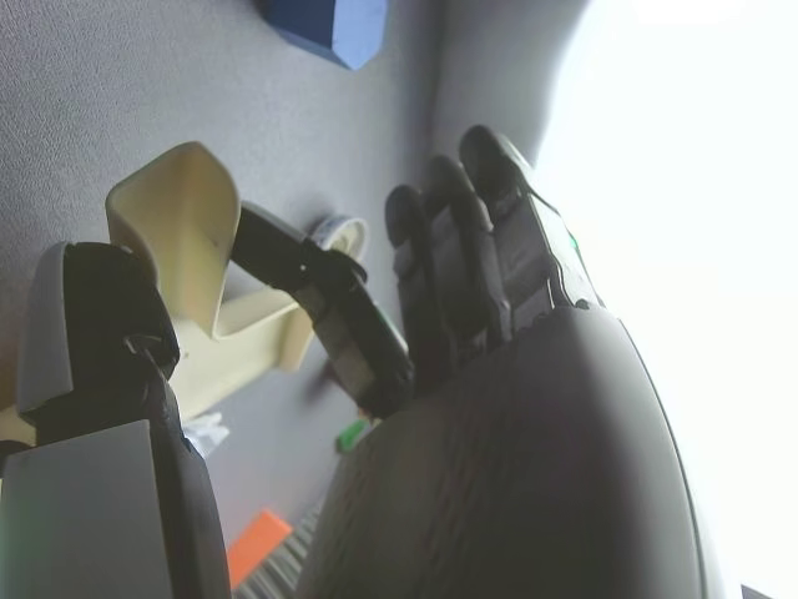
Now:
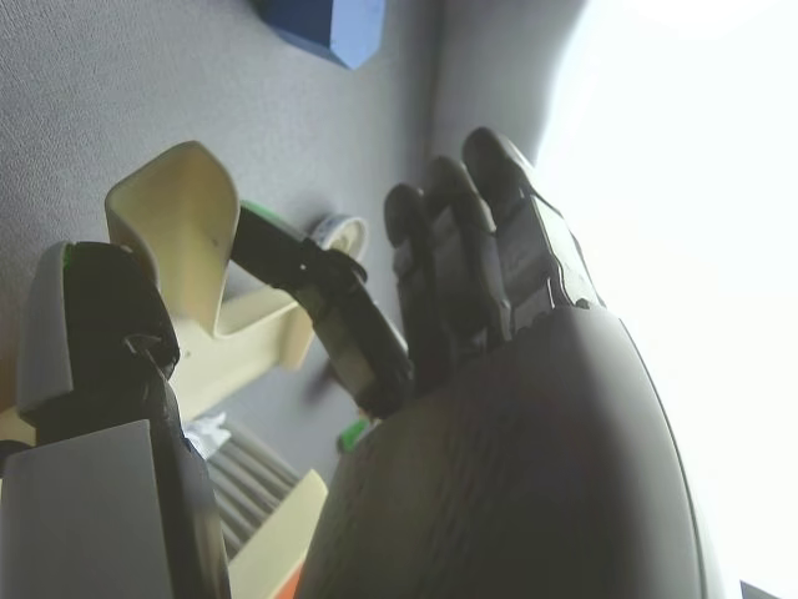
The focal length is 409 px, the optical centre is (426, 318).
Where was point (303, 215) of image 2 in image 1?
[303, 215]
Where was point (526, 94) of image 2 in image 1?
[527, 95]
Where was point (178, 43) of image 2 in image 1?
[181, 42]
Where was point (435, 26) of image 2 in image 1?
[436, 27]
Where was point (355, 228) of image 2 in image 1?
[356, 229]
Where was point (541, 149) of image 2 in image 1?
[542, 149]
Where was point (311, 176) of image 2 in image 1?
[311, 176]
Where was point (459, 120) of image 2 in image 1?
[459, 121]
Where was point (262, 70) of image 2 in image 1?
[264, 70]
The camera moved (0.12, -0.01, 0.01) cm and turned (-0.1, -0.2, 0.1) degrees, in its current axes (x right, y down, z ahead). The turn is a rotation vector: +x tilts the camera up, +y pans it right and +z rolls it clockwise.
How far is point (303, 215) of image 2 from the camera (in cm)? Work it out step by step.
In image 1: (303, 215)
Lens distortion: small
Corrected for the turn = (303, 215) rotated by (0.1, 0.2, -0.1) degrees = (304, 215)
Shift in x = 304 − 303 = 1 px, too small to triangulate
Depth ≈ 23.5 cm
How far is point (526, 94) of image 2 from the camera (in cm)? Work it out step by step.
In image 1: (527, 95)
Lens distortion: small
Corrected for the turn = (527, 95) rotated by (0.1, 0.2, -0.1) degrees = (528, 94)
Shift in x = 528 − 526 = 2 px, too small to triangulate
Depth ≈ 24.0 cm
